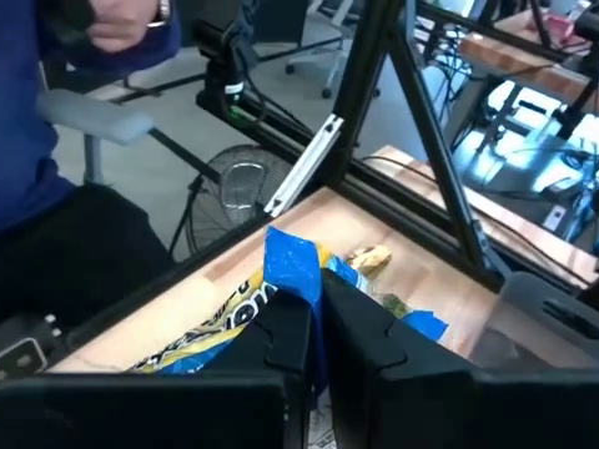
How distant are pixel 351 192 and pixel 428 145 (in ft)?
0.459

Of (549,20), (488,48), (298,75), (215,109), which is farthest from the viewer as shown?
(298,75)

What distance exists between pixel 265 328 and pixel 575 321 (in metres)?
0.469

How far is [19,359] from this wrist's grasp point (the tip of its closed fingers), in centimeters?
29.5

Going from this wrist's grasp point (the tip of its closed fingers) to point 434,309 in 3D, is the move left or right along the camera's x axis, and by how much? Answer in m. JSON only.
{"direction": "right", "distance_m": 0.146}

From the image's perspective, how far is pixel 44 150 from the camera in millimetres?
679

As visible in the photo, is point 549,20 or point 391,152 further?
point 549,20

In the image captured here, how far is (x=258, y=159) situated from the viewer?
1.196 meters

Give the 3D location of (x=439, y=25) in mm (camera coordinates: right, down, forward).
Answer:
(519, -737, 1515)

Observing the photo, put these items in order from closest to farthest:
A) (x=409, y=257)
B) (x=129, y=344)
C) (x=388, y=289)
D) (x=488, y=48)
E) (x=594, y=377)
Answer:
(x=594, y=377) → (x=129, y=344) → (x=388, y=289) → (x=409, y=257) → (x=488, y=48)

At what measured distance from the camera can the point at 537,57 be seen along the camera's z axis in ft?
4.429

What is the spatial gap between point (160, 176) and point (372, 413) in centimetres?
202.4

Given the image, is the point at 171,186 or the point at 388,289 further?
the point at 171,186

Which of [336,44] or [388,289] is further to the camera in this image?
[336,44]

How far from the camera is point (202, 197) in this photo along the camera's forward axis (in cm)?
134.7

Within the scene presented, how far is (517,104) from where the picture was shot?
8.744 ft

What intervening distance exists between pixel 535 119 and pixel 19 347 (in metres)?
3.010

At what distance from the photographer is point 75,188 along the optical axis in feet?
2.440

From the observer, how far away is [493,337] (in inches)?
17.73

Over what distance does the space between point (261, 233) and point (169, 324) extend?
0.163 meters

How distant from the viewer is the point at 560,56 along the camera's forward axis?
1297 mm

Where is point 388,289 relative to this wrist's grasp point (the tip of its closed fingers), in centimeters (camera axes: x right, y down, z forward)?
(9.6, 5.7, 36.2)

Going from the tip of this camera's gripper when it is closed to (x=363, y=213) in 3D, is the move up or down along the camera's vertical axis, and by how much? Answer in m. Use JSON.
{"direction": "up", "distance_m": 0.033}

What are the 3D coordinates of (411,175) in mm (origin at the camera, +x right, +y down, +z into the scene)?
(175, -78, 648)

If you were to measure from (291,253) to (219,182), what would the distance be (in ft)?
4.079

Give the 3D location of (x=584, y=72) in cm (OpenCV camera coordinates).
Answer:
(85.3, -45.4, 124.1)

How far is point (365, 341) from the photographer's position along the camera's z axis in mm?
70
